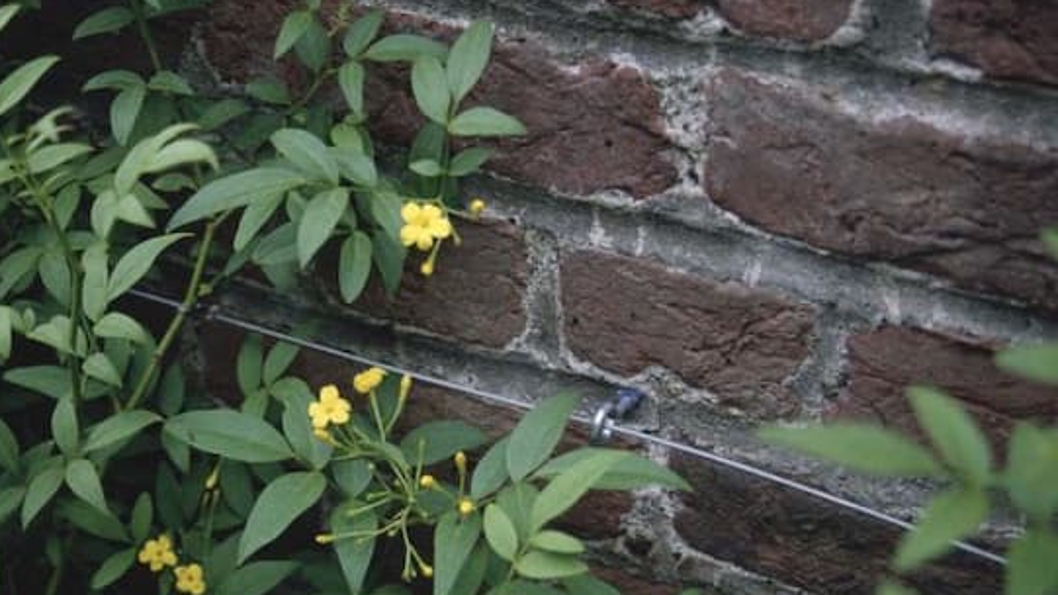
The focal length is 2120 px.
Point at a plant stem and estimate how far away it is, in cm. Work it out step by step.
Pixel: (175, 320)
Edges: (132, 408), (218, 222)
Span in pixels = sqrt((218 - 132)**2 + (408 - 222)**2) = 205 px
Real span ~ 8.2 cm
Depth = focal length * real span / span in pixels = 2120 * 8.2 / 205 = 84.8 cm
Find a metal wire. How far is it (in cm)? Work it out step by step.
Pixel: (575, 417)
Edges: (135, 288), (1004, 558)
Span in pixels = sqrt((1004 - 135)**2 + (558 - 288)**2) = 910 px
Real span ~ 35.2 cm
Depth = focal length * real span / span in pixels = 2120 * 35.2 / 910 = 82.0 cm
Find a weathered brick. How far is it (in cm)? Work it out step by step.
Pixel: (685, 327)
Edges: (562, 290), (800, 365)
Span in pixels = sqrt((800 - 562)**2 + (365 - 290)**2) = 250 px
Real span ~ 9.5 cm
Depth = focal length * real span / span in pixels = 2120 * 9.5 / 250 = 80.6 cm
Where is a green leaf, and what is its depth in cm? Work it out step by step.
Pixel: (857, 449)
Edges: (759, 431), (939, 464)
Span in pixels = sqrt((939 - 759)**2 + (464 - 431)**2) = 183 px
Real span ~ 5.5 cm
Depth = focal length * real span / span in pixels = 2120 * 5.5 / 183 = 63.7 cm
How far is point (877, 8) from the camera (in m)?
0.72
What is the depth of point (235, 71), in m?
0.86
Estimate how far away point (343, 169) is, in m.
0.80
